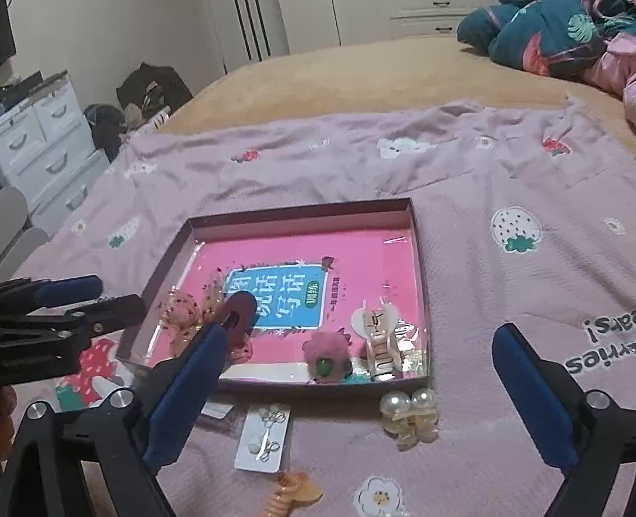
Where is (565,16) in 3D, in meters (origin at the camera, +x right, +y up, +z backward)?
(0.706, 0.707, -0.620)

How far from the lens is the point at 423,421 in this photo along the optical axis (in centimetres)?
22.8

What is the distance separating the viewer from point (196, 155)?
2.220 ft

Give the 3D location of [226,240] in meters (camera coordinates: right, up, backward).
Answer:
(-0.126, 0.023, -0.462)

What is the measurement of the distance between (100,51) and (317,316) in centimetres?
240.8

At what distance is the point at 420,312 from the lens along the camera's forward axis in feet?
1.02

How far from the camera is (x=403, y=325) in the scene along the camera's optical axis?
1.005 feet

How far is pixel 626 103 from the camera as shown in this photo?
0.47 m

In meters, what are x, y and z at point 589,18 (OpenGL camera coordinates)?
(0.749, 0.676, -0.561)

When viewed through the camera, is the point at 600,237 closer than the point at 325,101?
Yes

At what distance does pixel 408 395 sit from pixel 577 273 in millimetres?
215

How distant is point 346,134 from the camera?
0.59m

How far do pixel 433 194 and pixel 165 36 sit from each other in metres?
2.92

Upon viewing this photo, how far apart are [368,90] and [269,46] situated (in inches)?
100.51

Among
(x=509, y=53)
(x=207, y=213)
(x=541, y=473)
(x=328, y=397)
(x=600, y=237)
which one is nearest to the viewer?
(x=541, y=473)

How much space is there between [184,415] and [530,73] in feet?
3.78

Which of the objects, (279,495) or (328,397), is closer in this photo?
(279,495)

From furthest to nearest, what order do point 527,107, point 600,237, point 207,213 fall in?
point 527,107, point 207,213, point 600,237

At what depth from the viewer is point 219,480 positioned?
23.1 cm

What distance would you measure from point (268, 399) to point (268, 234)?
8.99 inches

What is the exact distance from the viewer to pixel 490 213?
370 mm

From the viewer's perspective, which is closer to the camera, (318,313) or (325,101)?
(318,313)

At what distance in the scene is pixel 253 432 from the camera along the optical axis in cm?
25.6
